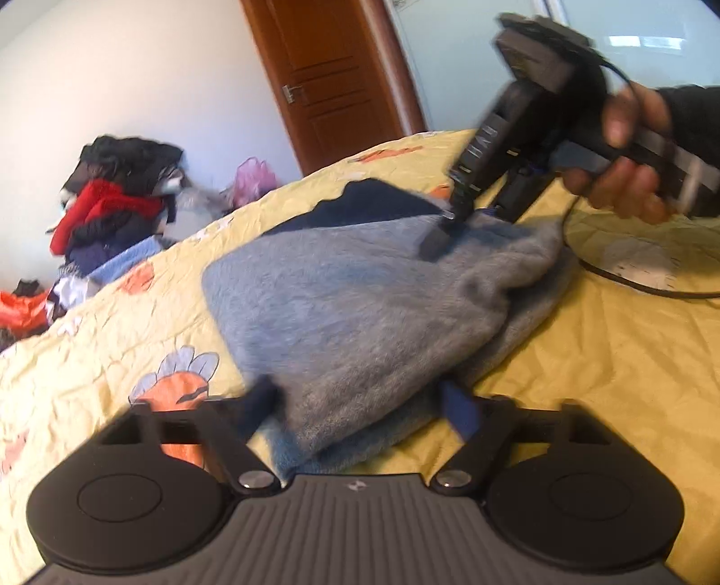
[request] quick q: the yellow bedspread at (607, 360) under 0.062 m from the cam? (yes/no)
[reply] No
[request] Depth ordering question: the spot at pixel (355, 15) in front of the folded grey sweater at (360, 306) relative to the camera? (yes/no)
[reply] No
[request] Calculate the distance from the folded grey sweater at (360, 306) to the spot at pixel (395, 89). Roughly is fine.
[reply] 2.7 m
